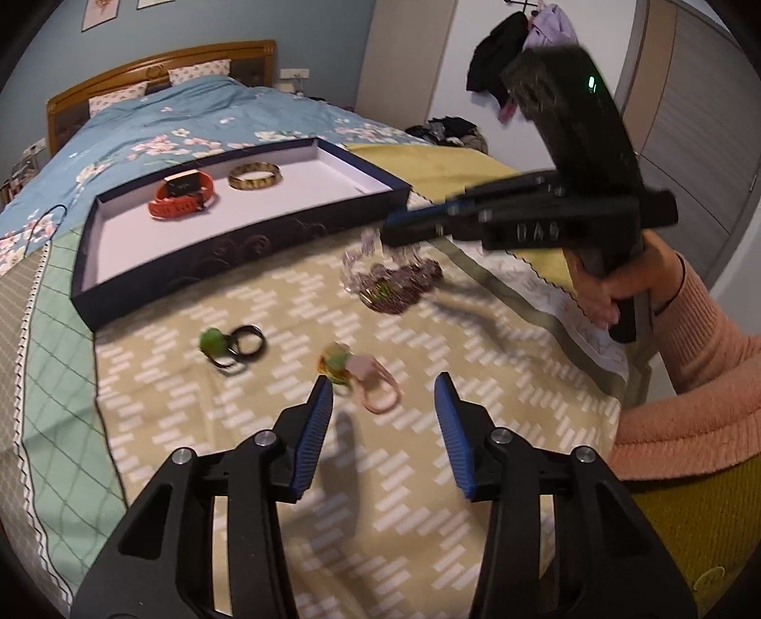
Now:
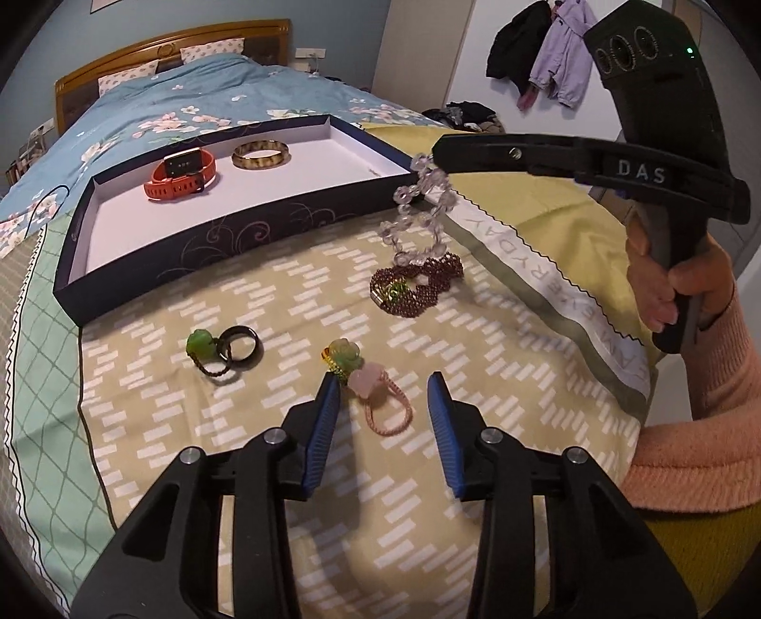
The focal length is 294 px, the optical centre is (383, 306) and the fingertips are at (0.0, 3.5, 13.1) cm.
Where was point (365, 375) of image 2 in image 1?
[359, 362]
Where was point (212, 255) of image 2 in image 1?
[217, 266]
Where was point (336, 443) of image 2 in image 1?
[334, 422]
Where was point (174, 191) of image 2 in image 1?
[177, 210]
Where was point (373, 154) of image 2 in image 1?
[358, 173]
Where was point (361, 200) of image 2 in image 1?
[349, 216]
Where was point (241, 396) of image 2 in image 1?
[250, 385]
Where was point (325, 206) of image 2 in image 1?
[316, 222]
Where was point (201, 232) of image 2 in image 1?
[208, 245]
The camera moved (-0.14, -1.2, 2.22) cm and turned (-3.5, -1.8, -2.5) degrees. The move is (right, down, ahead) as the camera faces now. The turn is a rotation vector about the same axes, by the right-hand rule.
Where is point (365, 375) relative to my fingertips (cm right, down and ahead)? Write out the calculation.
Same point in image 1: (359, 362)
Lens distortion: small
Without the rotation = (359, 362) rotated by (3.5, 1.8, 2.5) degrees = (366, 343)
Disparity in y = 343 - 375 = -32 px
Pixels from centre = 343 - 306 = 37 px
Depth = (focal length * move down - pixels from centre * move ahead) / disparity = (294 * (-1.2) - 37 * 2.22) / (-32) = (-352.8 - 82.14) / (-32) = -434.94 / (-32) = 13.6 cm
Right of the camera = (x - centre x) * depth / focal length = (365 - 383) * 13.6 / 294 = -0.8 cm
Down from the camera = (y - centre y) * depth / focal length = (375 - 306) * 13.6 / 294 = 3.2 cm
From the fingertips = (right, down, depth) - fingertips = (-0.8, 3.2, 13.6) - (0.0, 3.5, 13.1) = (-0.8, -0.3, 0.5) cm
Between the fingers? maybe
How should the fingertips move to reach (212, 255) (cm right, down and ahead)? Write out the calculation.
Same point in image 1: (217, 266)
Lens distortion: significant, but it mostly cancels in the depth
Without the rotation = (217, 266) rotated by (3.5, 1.8, 2.5) degrees = (230, 241)
Disparity in x = 230 - 212 = 18 px
Pixels from centre = 230 - 383 = -153 px
Depth = (focal length * move right - pixels from centre * move ahead) / disparity = (294 * (-0.14) - (-153) * 2.22) / 18 = (-41.16 - (-339.66)) / 18 = 298.5 / 18 = 16.6 cm
Right of the camera: about -11.2 cm
Down from the camera: about -3.3 cm
From the fingertips = (right, down, depth) - fingertips = (-11.2, -3.3, 16.6) - (0.0, 3.5, 13.1) = (-11.2, -6.8, 3.5) cm
Between the fingers? no
